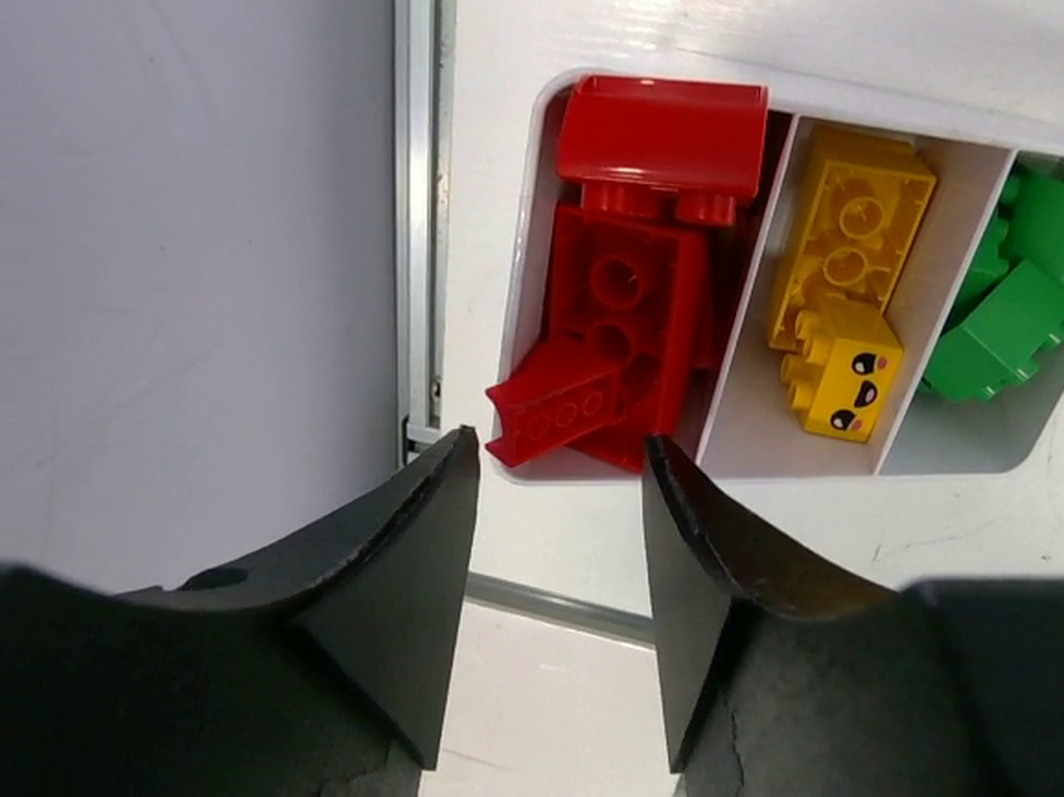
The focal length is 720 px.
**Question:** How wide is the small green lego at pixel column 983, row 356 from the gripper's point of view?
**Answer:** 2.4 cm

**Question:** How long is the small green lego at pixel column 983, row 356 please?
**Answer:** 4.4 cm

